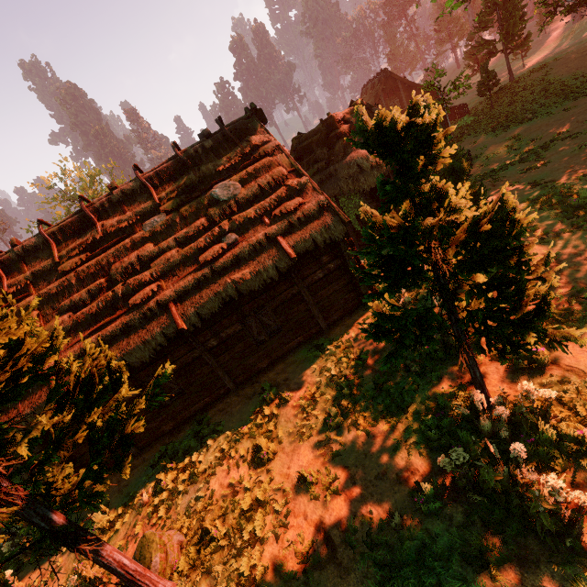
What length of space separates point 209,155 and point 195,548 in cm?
1185

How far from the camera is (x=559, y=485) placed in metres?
3.98

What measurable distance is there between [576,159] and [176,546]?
67.1 ft

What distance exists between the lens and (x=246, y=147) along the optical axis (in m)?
11.0

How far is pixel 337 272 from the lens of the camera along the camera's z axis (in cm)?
1053

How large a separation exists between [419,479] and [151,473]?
799 cm

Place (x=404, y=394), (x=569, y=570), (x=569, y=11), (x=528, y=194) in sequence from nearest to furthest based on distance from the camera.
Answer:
1. (x=569, y=570)
2. (x=404, y=394)
3. (x=528, y=194)
4. (x=569, y=11)

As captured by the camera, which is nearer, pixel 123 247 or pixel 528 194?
pixel 123 247

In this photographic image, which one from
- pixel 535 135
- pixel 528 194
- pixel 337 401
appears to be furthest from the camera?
pixel 535 135

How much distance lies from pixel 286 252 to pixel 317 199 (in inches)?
84.9

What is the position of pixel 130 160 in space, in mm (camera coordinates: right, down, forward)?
(-43924, -35758, 79188)

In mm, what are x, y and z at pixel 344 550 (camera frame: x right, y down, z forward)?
(927, 4684, 5344)

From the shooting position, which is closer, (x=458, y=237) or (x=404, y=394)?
(x=458, y=237)

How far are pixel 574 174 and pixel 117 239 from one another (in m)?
18.2

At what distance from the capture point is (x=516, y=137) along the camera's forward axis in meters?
18.2

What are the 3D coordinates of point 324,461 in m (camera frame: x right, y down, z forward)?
(0.73, 3.99, 6.95)

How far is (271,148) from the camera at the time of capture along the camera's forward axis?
10.7 m

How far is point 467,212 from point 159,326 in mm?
8467

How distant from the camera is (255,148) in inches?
435

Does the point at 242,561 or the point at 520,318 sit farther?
the point at 242,561

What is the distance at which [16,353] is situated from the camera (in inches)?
173

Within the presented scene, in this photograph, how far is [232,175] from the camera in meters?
10.8

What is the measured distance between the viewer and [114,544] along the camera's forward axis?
771 centimetres
